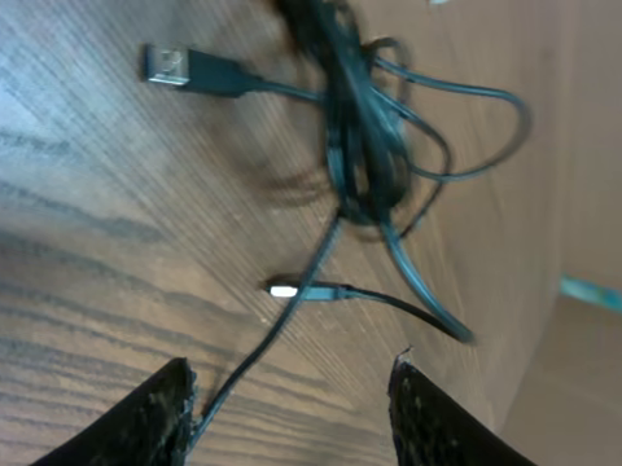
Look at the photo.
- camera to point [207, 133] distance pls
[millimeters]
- 167 mm
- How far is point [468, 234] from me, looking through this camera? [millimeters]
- 422 mm
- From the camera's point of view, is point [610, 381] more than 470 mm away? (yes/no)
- yes
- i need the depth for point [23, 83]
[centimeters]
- 11.7 cm
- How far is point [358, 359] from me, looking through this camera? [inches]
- 12.5 in
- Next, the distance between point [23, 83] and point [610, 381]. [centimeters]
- 110.4 cm
